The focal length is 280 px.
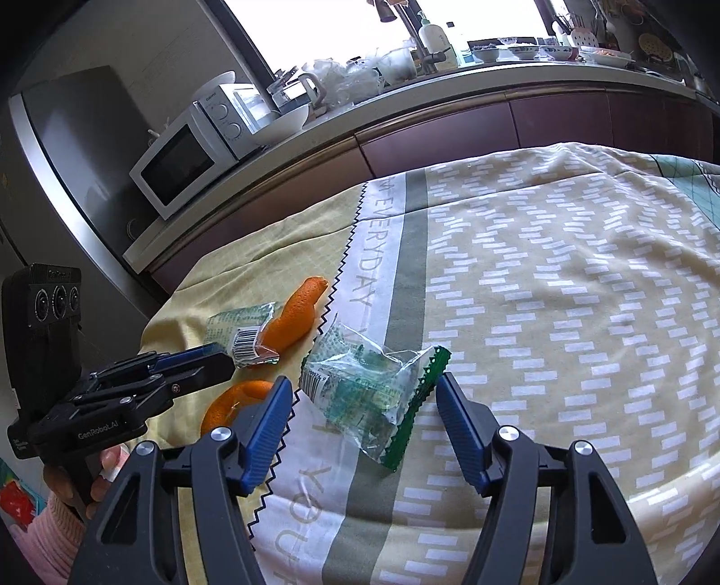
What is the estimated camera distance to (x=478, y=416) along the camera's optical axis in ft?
0.27

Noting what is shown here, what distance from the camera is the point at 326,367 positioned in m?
0.13

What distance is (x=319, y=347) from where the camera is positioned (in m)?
0.14

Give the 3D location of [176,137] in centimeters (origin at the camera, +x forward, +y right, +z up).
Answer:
(54.4, -53.9, 50.4)

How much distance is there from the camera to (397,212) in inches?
9.56

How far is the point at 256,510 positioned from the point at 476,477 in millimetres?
119

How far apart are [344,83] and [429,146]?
0.55 m

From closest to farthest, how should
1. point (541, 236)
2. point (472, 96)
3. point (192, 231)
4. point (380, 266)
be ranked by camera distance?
1. point (541, 236)
2. point (380, 266)
3. point (472, 96)
4. point (192, 231)

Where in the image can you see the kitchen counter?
(450, 76)

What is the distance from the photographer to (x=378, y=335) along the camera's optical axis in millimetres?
162

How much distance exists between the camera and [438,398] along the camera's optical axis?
110 millimetres

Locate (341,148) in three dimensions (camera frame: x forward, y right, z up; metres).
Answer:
(0.478, -0.040, 0.323)

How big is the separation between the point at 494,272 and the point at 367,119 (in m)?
0.45

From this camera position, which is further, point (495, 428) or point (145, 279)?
point (145, 279)

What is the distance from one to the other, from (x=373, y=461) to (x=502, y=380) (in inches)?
2.76

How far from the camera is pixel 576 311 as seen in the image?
4.40 inches

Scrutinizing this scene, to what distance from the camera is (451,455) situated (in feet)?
0.33

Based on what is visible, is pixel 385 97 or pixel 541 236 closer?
pixel 541 236
